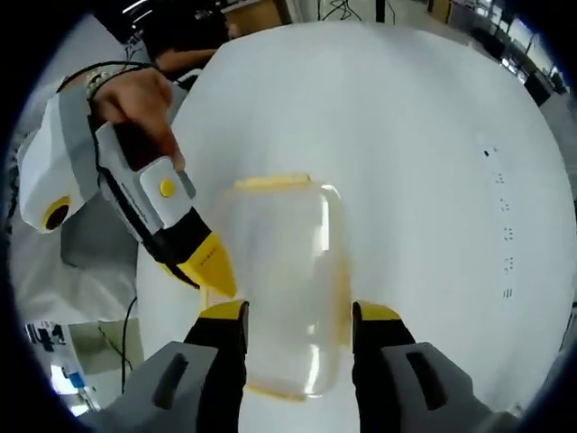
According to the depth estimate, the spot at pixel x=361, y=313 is 9.3 cm from the camera.
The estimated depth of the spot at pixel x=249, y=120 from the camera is 25.8 cm.
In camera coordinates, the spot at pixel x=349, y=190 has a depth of 20.3 cm.
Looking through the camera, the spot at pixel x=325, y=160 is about 21.7 cm away.
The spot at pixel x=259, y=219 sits 21.7 cm from the camera.
